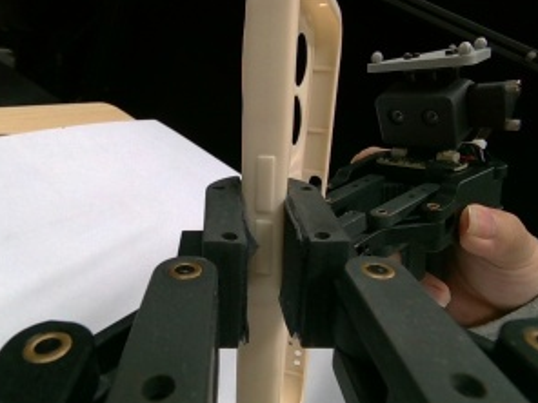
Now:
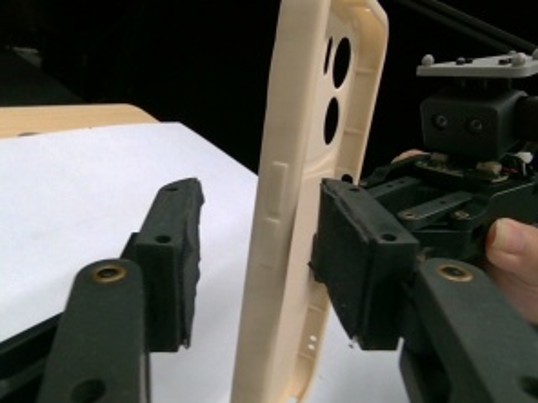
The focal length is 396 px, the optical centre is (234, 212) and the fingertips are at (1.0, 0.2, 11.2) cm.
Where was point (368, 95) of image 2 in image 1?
[328, 93]
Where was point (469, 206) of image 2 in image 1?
[438, 196]
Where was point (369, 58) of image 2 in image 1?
[326, 56]
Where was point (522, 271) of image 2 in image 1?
[495, 254]
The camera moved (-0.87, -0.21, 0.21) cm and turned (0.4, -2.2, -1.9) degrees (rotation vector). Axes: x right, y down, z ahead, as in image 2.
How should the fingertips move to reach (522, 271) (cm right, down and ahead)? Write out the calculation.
Match in image 1: (495, 254)
Lens distortion: small
Without the rotation = (495, 254) rotated by (-0.4, 2.2, 1.9) degrees = (516, 267)
Disparity in x = 516 - 522 = -6 px, too small to triangulate
Estimated depth: about 19.2 cm
Right of the camera: about 14.2 cm
Down from the camera: about 2.9 cm
From the fingertips = (right, down, depth) - fingertips = (14.2, 2.9, 19.2) - (1.0, 0.2, 11.2) = (13.2, 2.7, 8.0) cm
Between the fingers? no
